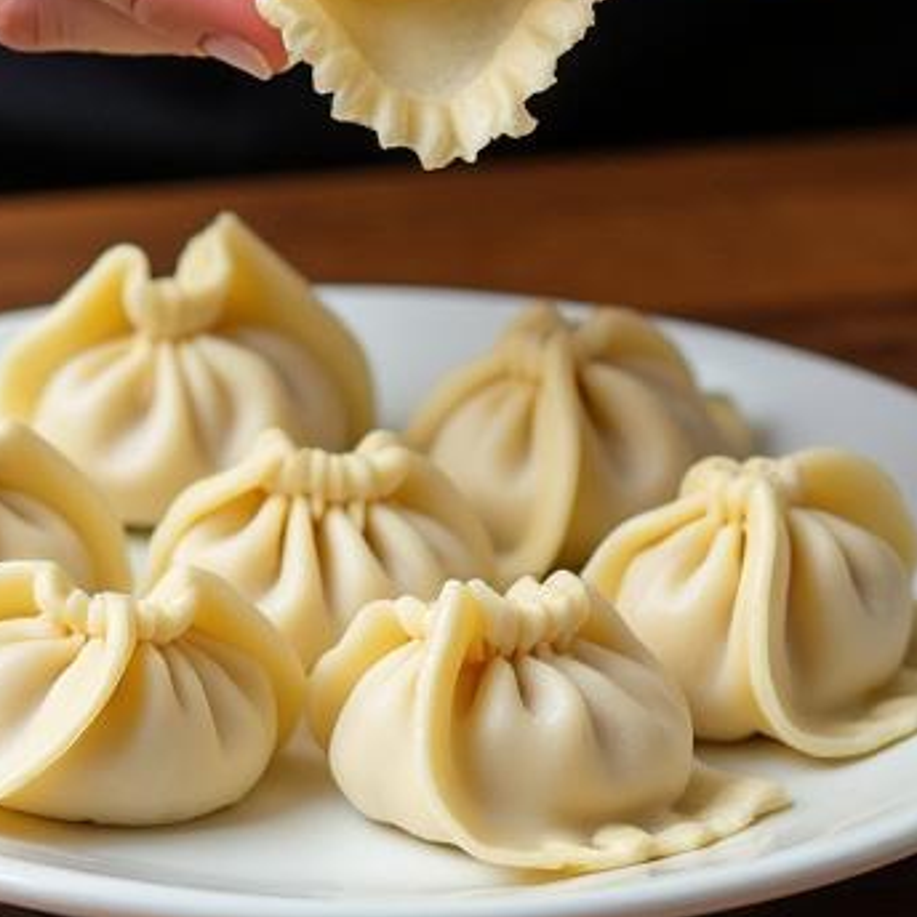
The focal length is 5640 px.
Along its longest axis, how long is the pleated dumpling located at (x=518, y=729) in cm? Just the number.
7.6

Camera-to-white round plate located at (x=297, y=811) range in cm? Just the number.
90.3

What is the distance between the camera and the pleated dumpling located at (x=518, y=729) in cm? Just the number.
88.1

